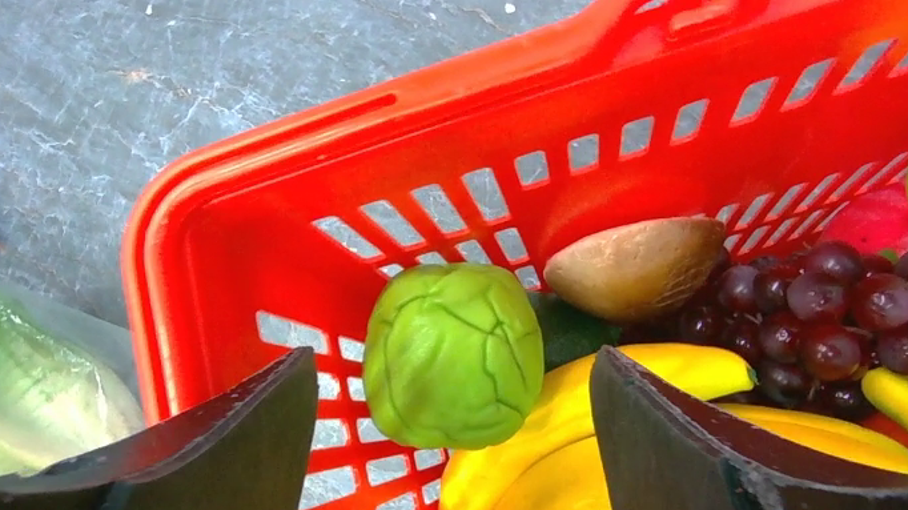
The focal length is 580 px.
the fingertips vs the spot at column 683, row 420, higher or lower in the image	Higher.
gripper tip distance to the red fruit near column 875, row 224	0.211 m.
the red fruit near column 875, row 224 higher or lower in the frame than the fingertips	Higher.
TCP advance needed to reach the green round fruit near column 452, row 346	0.017 m.
